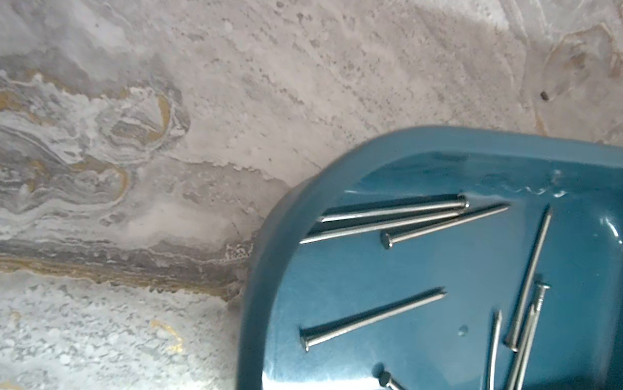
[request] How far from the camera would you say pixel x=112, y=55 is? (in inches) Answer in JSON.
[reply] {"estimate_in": 4.6}
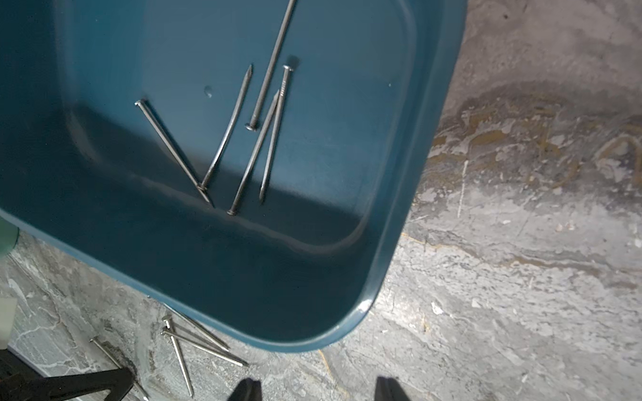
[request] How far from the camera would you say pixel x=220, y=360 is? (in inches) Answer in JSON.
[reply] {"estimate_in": 10.4}
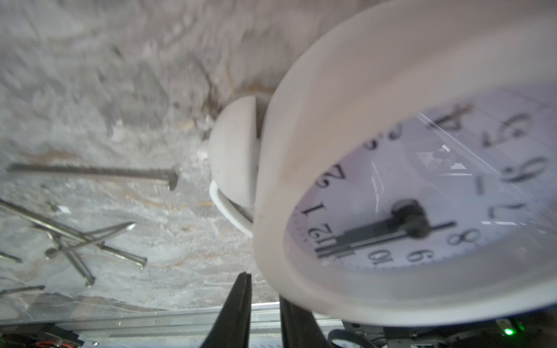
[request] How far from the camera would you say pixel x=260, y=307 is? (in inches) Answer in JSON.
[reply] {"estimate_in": 7.3}
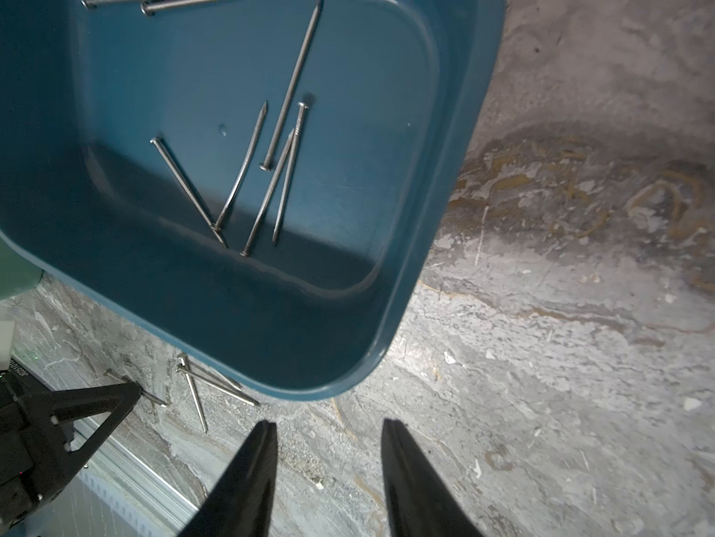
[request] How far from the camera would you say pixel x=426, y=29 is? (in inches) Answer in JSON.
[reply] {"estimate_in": 5.2}
